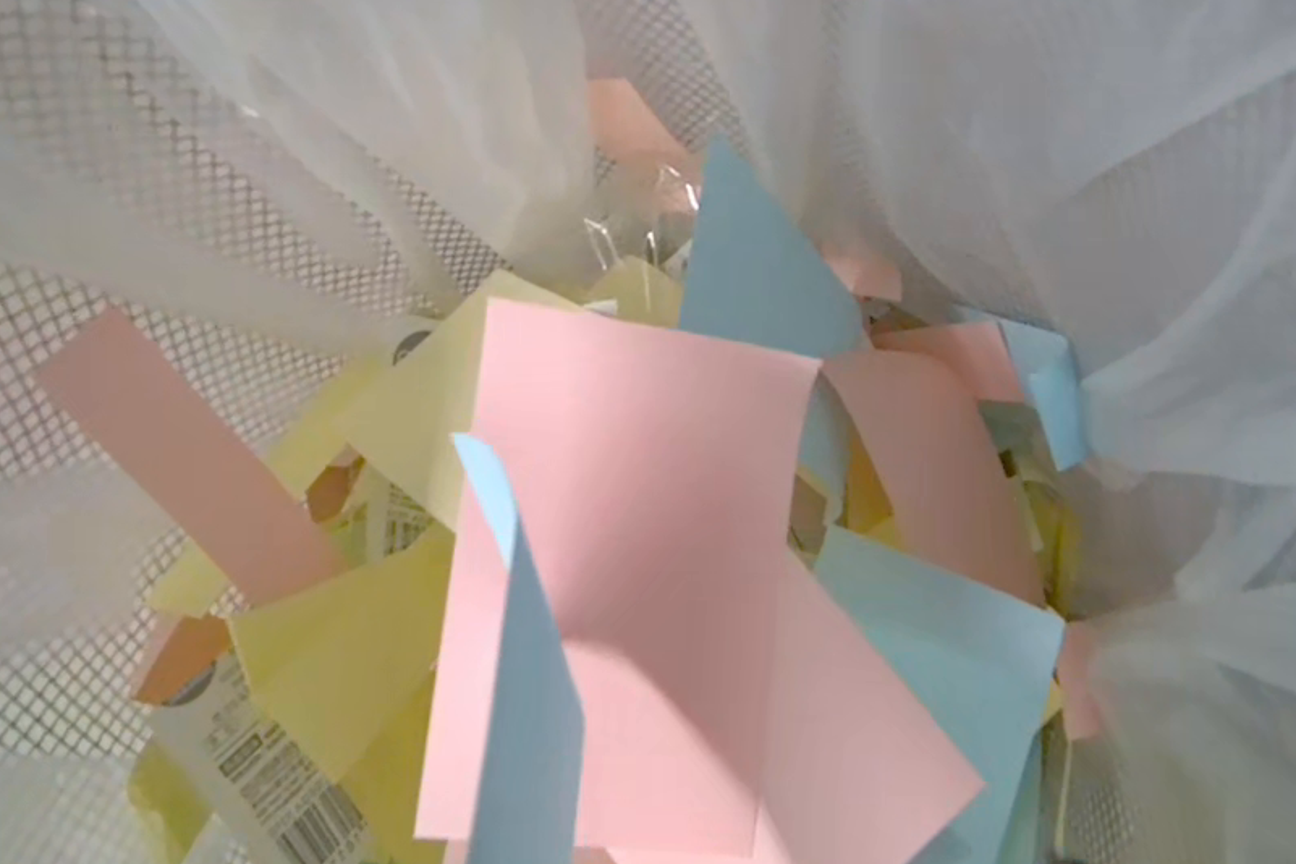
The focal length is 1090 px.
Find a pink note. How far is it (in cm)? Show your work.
Pixel: (109, 379)
Endpoints: (73, 339), (304, 588)
Size in pixels = √((304 - 73)² + (588 - 339)²) = 340 px
True size ≈ 5.8 cm
Depth = focal length · true size / size in pixels = 1090 · 5.8 / 340 = 18.6 cm
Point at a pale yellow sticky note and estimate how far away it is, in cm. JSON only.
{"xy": [410, 413], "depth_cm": 23.5}
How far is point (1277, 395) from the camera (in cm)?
14.0
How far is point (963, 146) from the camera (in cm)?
19.0
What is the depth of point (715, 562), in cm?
16.9
